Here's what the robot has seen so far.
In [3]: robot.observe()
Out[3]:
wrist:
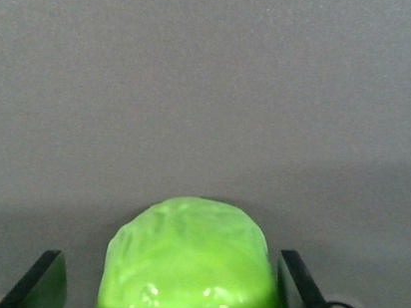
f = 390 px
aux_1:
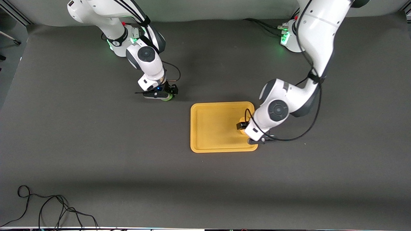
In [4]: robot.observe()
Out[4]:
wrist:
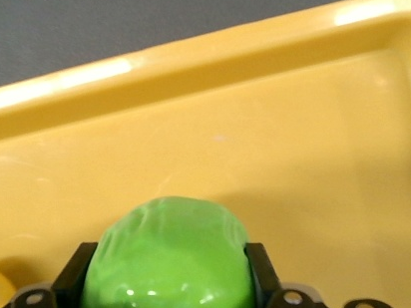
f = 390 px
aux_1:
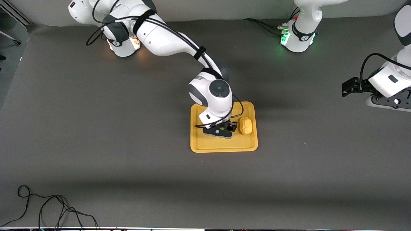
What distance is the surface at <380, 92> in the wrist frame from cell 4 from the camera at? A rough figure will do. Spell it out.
Twenty-one centimetres
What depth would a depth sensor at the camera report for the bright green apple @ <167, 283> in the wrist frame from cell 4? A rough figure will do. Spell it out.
Twelve centimetres
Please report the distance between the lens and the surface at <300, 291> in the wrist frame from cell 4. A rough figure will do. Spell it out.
Twelve centimetres
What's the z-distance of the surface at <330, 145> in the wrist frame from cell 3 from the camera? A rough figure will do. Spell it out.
Seventeen centimetres
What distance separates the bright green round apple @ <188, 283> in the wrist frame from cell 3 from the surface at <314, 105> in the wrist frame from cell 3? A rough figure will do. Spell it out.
Nine centimetres
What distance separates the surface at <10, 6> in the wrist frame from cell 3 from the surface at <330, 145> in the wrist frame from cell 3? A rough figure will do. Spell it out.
Fifteen centimetres
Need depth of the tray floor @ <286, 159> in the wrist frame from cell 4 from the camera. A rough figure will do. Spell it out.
Twenty-one centimetres
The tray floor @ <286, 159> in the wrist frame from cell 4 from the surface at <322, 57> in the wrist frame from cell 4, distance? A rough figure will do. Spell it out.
Six centimetres
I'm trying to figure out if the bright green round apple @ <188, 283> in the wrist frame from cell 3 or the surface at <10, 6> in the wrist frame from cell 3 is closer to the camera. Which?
The bright green round apple @ <188, 283> in the wrist frame from cell 3
